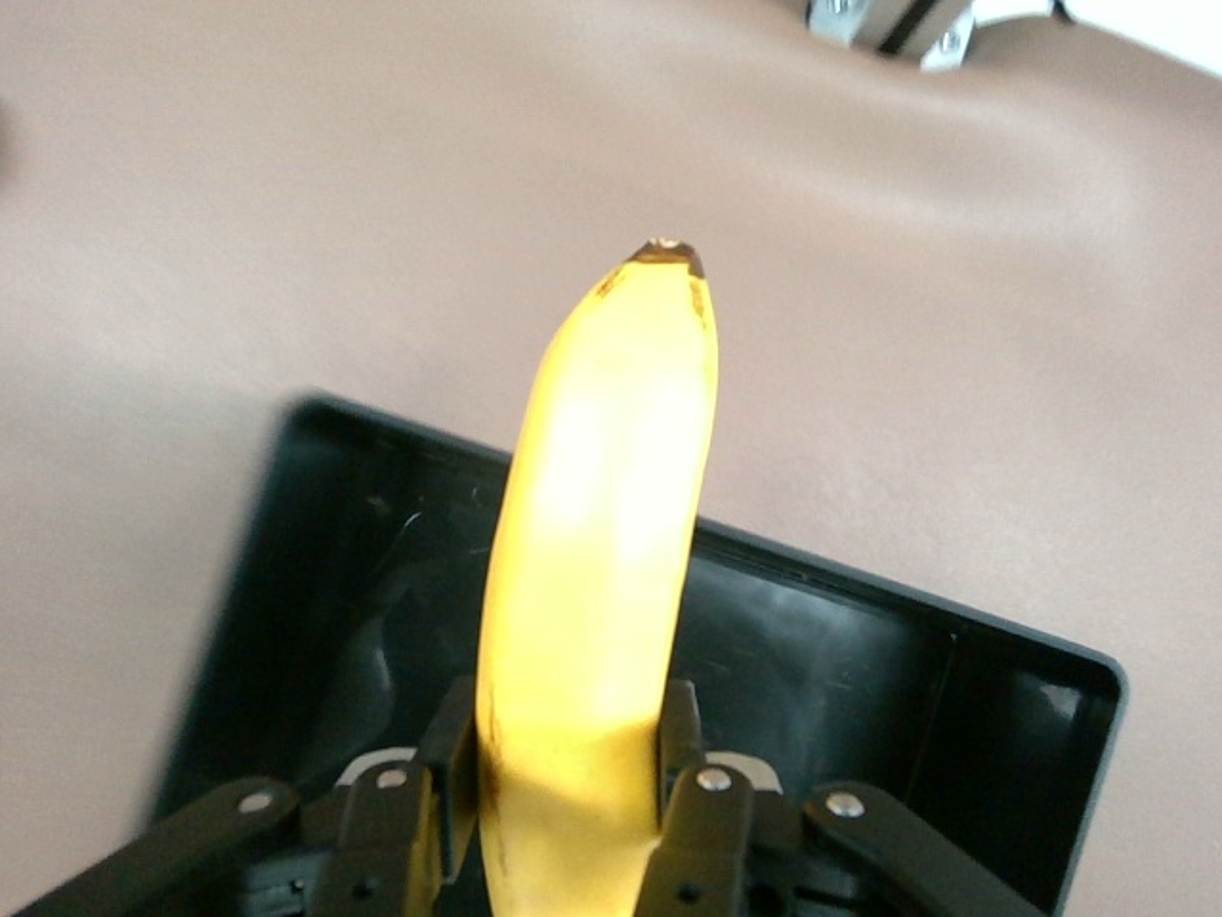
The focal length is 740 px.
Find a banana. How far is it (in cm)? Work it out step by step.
Pixel: (592, 545)
Opposite edges: (492, 566), (679, 591)
Apparent size = sqrt((679 - 492)**2 + (591 - 566)**2) = 189 px
True size ~ 3.3 cm
Distance = focal length * true size / apparent size = 740 * 3.3 / 189 = 12.9 cm
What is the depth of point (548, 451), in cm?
12.5
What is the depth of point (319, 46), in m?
0.35
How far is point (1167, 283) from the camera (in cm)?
37.9
